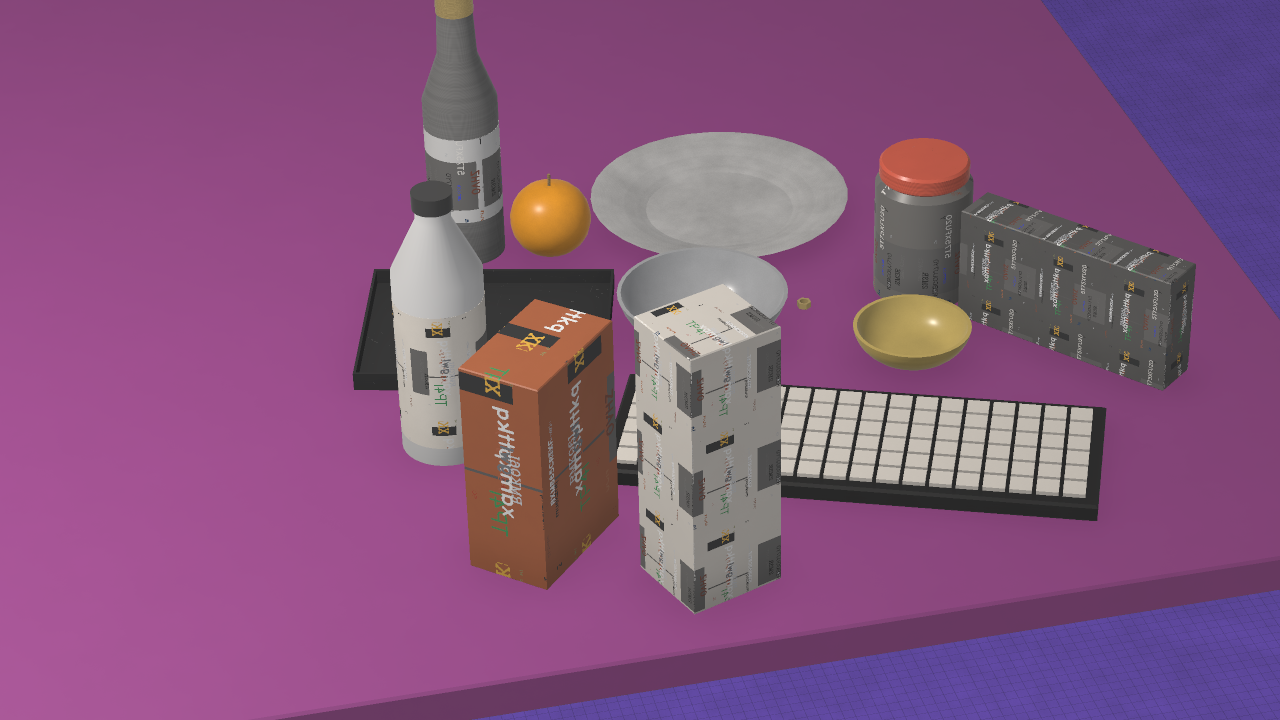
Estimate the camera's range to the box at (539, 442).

2.20 m

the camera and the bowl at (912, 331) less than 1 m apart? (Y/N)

N

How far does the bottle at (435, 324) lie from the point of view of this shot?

2.33 m

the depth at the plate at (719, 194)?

2.71 m

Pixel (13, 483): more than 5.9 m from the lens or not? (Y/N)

N

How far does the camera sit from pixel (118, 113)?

2.87 m

